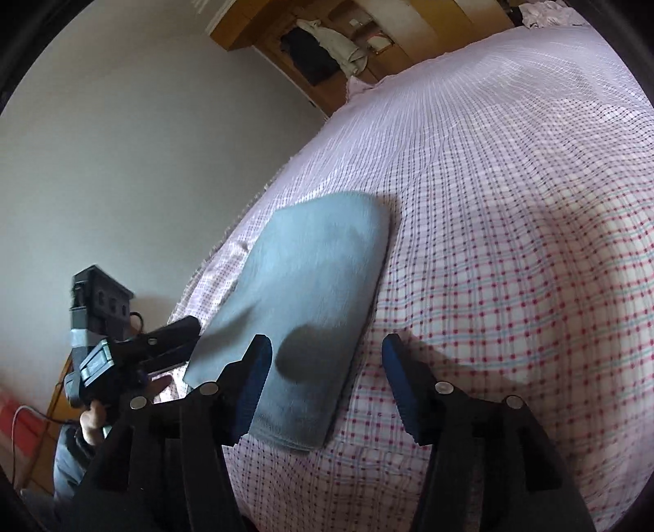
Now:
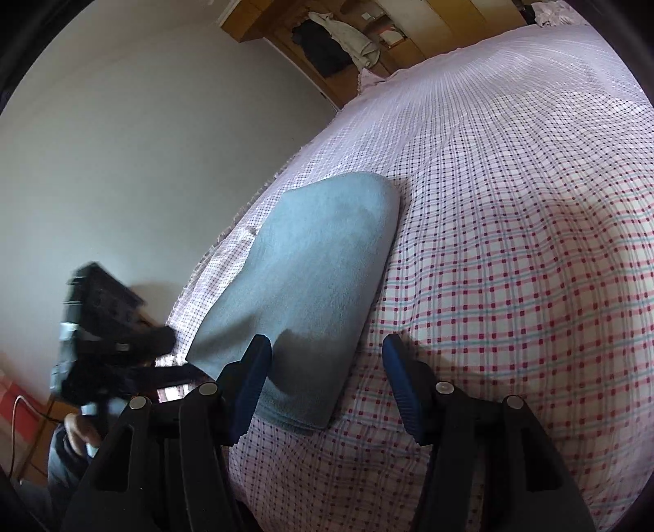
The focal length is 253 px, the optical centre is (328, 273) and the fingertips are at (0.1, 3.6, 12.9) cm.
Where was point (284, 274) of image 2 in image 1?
[276, 295]
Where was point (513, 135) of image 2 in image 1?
[503, 148]
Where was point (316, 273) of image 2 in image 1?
[307, 299]
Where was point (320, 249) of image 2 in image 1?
[311, 272]
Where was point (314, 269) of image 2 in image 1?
[305, 294]
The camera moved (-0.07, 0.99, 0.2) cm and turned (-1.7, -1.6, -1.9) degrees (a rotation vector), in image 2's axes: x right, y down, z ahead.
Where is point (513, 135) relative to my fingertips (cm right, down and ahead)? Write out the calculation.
Same point in image 1: (503, 148)
Lens distortion: too large to triangulate
Depth ~ 12.5 cm
Right of the camera ~ 13.4 cm
Down from the camera ~ -10.0 cm
Offset = (right, down, depth) - fingertips = (13.4, -10.0, 12.5) - (0.1, 3.6, 12.9) = (13.3, -13.6, -0.4) cm
Between the fingers? no
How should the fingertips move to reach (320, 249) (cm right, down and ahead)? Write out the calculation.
Same point in image 1: (311, 272)
Lens distortion: small
Without the rotation = (311, 272) rotated by (1.7, 1.6, 1.9) degrees = (318, 264)
Parallax in y = 264 - 249 = 15 px
Pixels from centre = 264 - 273 = -9 px
Depth = (focal length * move down - pixels from centre * move ahead) / parallax = (253 * 0.99 - (-9) * 0.2) / 15 = (250.47 - (-1.8)) / 15 = 252.27 / 15 = 16.8 cm
Right of the camera = (x - centre x) * depth / focal length = (320 - 328) * 16.8 / 253 = -0.5 cm
Down from the camera = (y - centre y) * depth / focal length = (249 - 273) * 16.8 / 253 = -1.6 cm
Offset = (right, down, depth) - fingertips = (-0.5, -1.6, 16.8) - (0.1, 3.6, 12.9) = (-0.6, -5.2, 3.9) cm
Between the fingers? no
